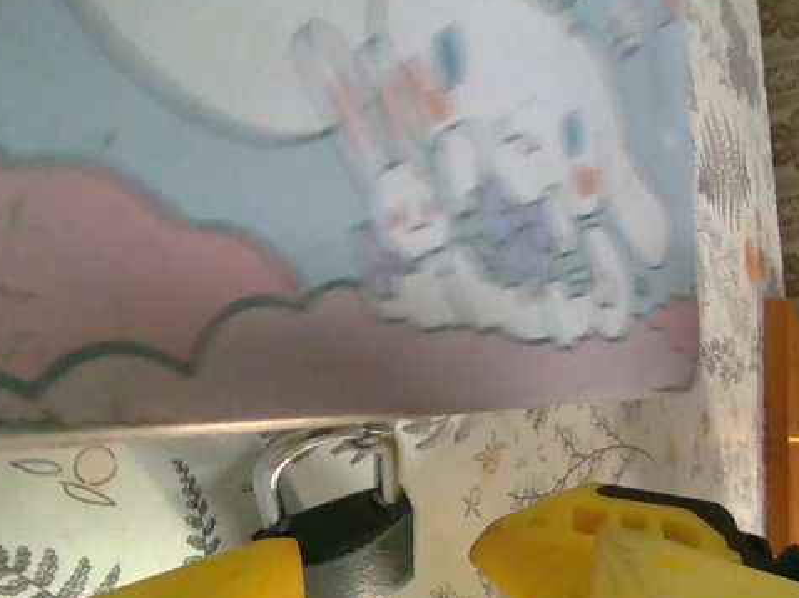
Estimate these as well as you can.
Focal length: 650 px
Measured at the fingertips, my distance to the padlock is 3.6 centimetres.
